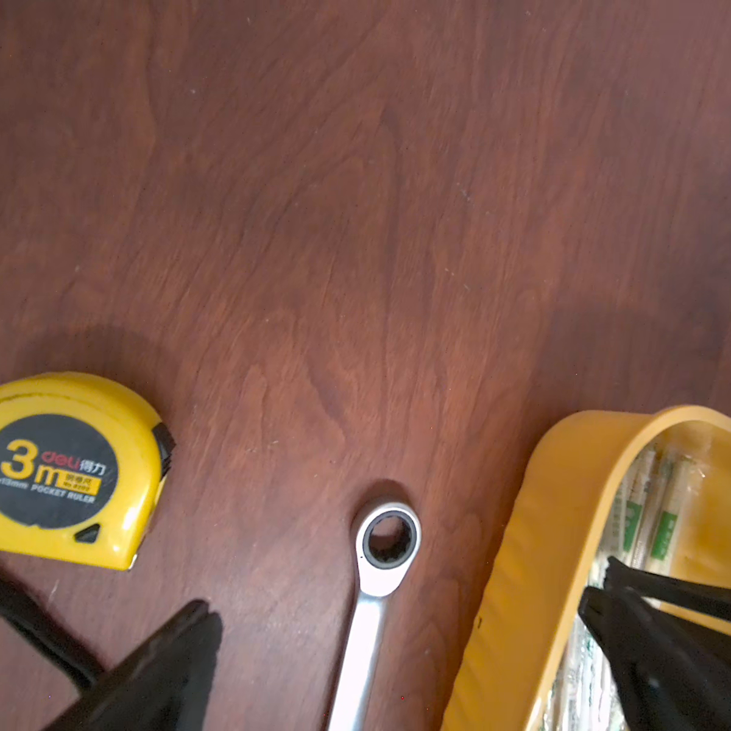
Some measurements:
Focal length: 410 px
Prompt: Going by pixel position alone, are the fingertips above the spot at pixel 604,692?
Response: yes

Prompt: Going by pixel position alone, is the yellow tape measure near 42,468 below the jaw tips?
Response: no

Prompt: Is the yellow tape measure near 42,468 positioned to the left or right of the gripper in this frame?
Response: left

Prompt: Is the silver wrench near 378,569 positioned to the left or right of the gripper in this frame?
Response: left

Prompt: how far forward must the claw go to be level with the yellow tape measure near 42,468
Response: about 3.7 cm

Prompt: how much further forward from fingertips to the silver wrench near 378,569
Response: about 6.4 cm

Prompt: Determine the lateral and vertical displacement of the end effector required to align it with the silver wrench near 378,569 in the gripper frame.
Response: 1.8 cm left, 6.9 cm down

